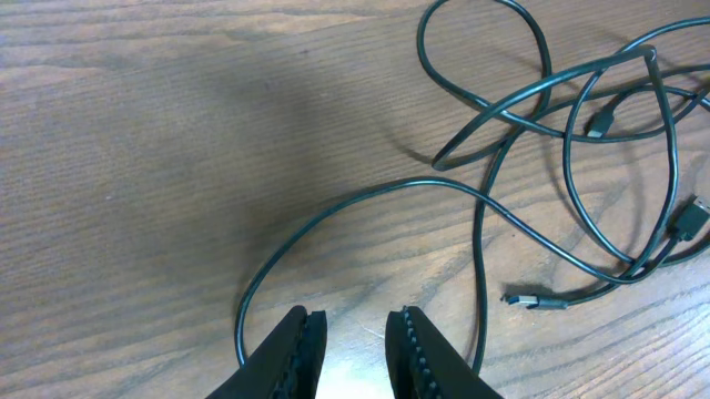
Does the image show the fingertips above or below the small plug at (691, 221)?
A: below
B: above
A
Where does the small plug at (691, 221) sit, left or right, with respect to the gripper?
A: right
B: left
A
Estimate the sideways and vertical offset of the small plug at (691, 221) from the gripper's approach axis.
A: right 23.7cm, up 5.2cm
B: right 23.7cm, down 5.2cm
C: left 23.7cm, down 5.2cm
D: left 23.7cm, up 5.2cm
B
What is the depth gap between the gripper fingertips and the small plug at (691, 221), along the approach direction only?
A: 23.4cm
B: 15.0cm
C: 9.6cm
B
